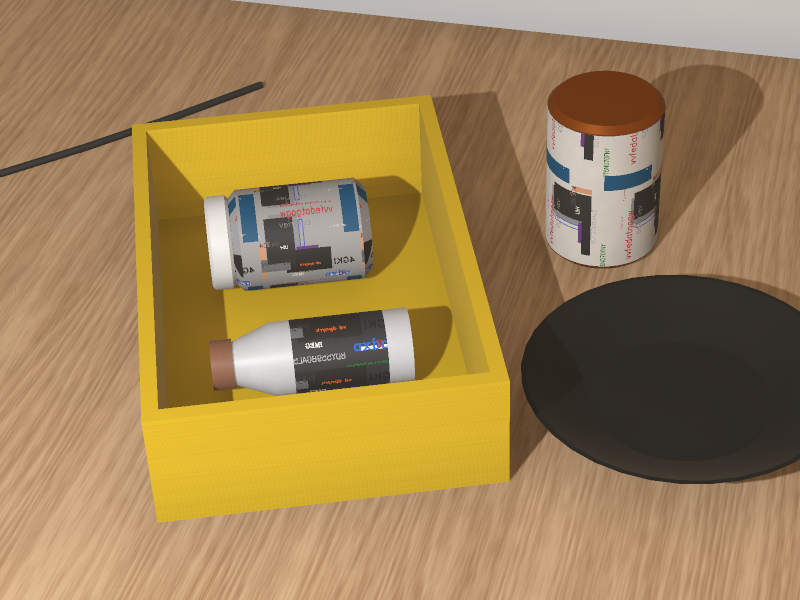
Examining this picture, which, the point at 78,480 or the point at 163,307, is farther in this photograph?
the point at 163,307

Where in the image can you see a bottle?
(317, 354)

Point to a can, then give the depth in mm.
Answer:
[603, 168], 1157 mm

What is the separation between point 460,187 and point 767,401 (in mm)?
295

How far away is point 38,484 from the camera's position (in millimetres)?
1066

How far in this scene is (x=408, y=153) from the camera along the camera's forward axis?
1259mm

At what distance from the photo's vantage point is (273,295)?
3.919ft

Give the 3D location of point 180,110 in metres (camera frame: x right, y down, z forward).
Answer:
(-0.164, -0.141, 1.382)

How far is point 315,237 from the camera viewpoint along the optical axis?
3.804ft

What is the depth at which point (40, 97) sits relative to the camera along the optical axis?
140.3cm

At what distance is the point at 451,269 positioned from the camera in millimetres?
1150

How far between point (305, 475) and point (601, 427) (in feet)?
0.587

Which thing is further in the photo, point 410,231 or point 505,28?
point 505,28

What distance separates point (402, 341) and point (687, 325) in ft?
0.605

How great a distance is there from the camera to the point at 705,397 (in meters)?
1.100

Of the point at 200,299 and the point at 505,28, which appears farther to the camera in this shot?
the point at 505,28

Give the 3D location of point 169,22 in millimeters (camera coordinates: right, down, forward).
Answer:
(-185, -223, 1487)

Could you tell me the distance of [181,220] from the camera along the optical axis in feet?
4.147

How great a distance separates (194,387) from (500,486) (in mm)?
203
